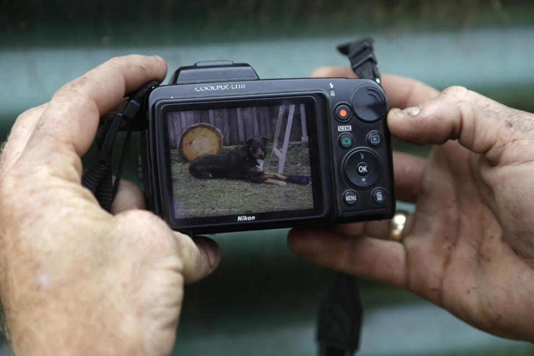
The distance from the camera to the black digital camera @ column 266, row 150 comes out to 10.6in.
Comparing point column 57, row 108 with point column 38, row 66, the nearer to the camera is point column 57, row 108.
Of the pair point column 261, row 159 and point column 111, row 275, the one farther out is point column 261, row 159.
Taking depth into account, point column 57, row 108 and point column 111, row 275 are 2.7in apart.
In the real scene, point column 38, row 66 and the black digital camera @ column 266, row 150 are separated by 5.5in, point to point.
